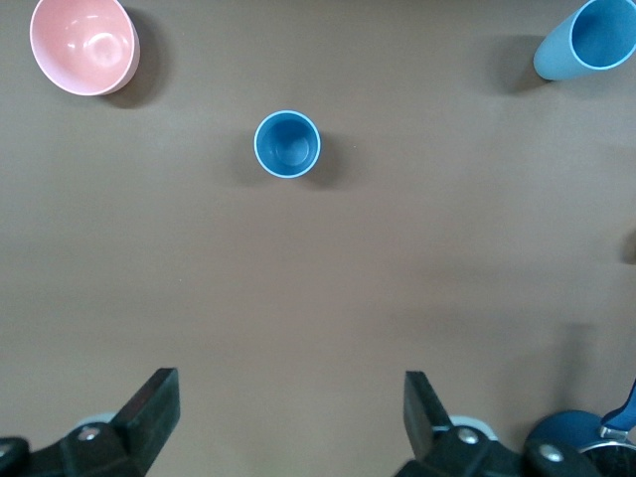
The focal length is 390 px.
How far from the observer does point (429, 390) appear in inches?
5.18

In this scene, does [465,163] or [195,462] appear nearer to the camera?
[465,163]

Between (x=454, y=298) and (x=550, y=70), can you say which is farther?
(x=454, y=298)

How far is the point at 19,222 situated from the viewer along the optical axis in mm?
594

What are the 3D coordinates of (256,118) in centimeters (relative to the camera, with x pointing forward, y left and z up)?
(55.5, 9.2, 17.5)

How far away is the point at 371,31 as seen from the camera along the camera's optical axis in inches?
20.84

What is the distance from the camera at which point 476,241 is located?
578 millimetres

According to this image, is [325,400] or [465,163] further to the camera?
[325,400]

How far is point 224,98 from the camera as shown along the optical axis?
0.552m

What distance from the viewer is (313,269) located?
0.593 m

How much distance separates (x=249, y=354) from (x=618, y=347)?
0.586 metres

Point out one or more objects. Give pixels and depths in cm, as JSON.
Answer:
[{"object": "pink bowl", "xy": [82, 45], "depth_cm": 53.0}]

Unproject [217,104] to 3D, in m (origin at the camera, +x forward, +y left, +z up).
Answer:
(0.553, 0.149, 0.195)

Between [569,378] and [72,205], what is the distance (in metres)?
0.832

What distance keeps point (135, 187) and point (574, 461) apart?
0.609 meters

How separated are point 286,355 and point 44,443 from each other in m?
0.462

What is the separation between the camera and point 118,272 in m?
0.604

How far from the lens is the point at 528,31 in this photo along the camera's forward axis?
1.718 feet
